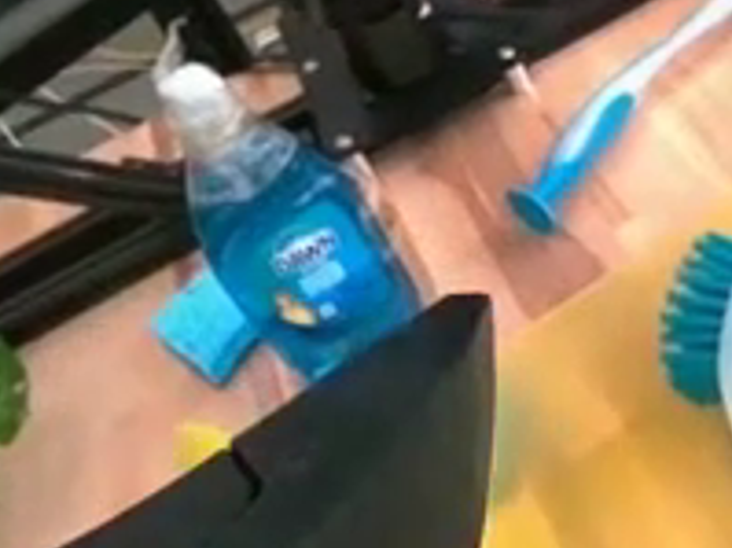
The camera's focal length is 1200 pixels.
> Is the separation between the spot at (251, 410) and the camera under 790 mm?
Yes
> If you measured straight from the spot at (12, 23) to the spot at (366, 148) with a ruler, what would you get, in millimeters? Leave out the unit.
402
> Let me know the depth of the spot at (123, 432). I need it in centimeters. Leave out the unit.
65.2
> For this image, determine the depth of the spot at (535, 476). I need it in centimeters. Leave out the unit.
49.2
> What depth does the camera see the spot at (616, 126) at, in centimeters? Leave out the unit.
62.6
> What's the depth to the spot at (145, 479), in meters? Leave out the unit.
0.619
